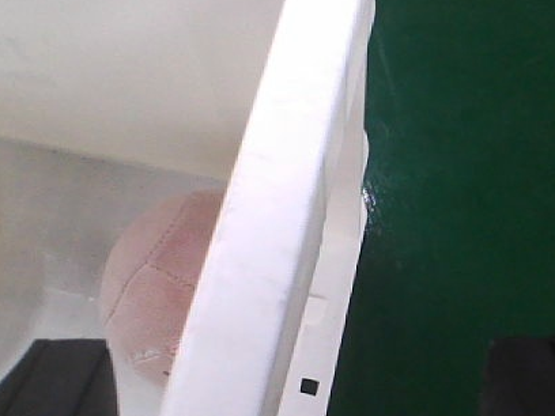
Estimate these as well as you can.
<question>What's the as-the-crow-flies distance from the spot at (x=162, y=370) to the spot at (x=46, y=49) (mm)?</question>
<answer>Looks like 126 mm.</answer>
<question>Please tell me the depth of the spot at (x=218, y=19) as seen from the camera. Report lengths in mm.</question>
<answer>About 199 mm.</answer>
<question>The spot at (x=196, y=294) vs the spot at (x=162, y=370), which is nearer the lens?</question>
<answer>It's the spot at (x=196, y=294).</answer>
